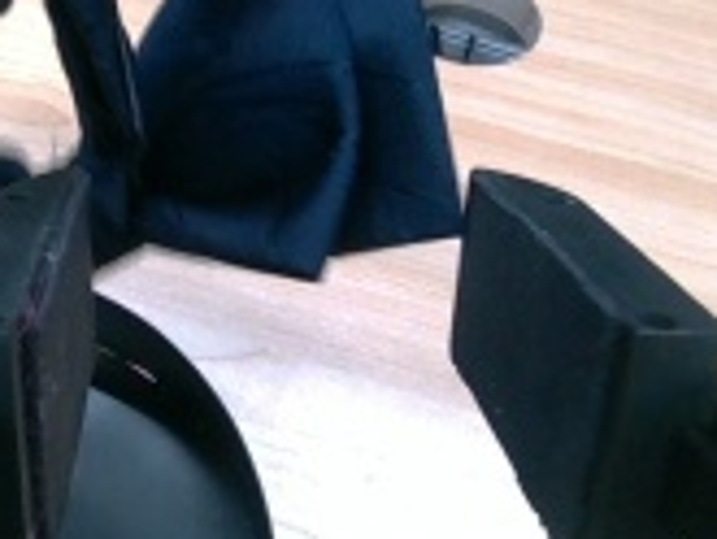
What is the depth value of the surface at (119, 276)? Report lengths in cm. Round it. 26
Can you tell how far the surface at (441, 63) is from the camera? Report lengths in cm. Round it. 33
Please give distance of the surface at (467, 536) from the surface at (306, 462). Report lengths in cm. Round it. 4
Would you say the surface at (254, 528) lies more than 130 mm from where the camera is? Yep.
